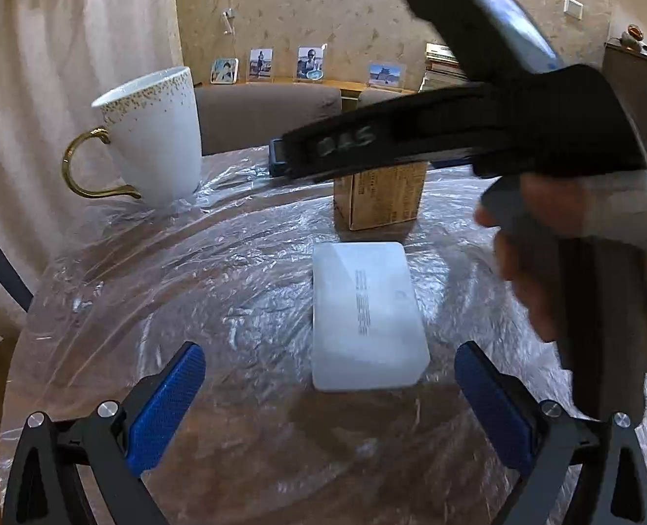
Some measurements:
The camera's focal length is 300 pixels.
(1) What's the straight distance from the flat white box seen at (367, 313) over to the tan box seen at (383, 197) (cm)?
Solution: 9.2 cm
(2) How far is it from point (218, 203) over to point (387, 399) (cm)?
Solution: 20.3 cm
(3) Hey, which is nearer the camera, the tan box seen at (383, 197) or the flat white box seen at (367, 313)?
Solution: the flat white box
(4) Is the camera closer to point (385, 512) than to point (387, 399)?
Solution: yes
